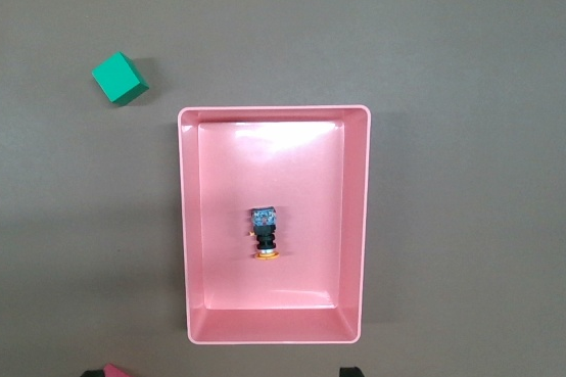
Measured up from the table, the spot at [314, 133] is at 0 mm.
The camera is 607 mm above the table.
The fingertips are 460 mm off the table.
